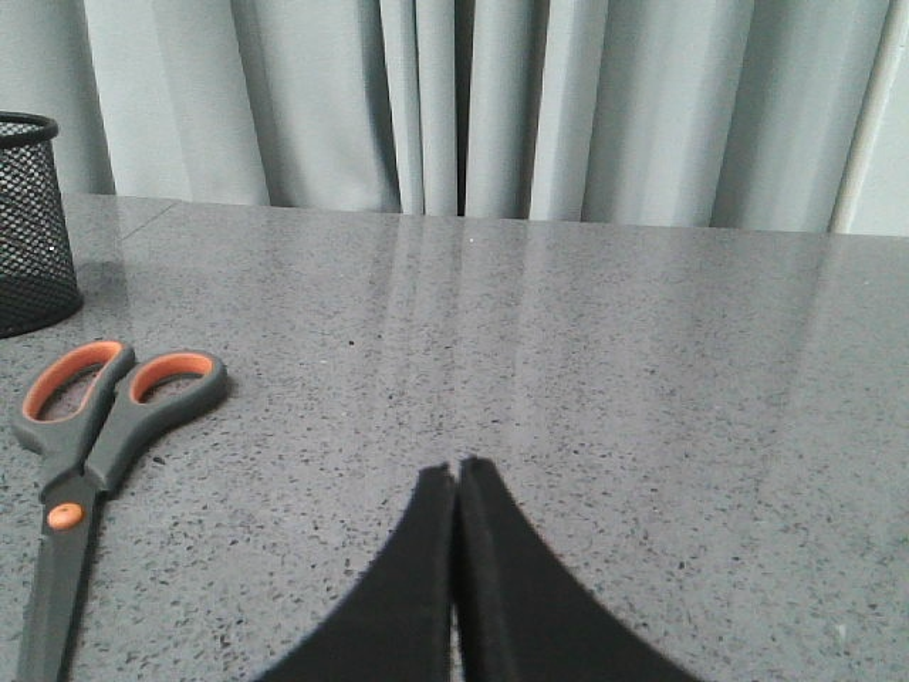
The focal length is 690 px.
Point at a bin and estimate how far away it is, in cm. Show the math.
Location: (31, 219)
Edges: (41, 115), (41, 328)
Size in the image = 328 - 115 = 213 px
Real size ≈ 11.2 cm
Depth = focal length * real size / size in the image = 690 * 11.2 / 213 = 36.3 cm
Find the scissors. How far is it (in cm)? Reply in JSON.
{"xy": [90, 455], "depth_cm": 25.2}
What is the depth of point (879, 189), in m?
0.594
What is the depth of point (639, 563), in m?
0.231
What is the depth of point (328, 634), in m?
0.069
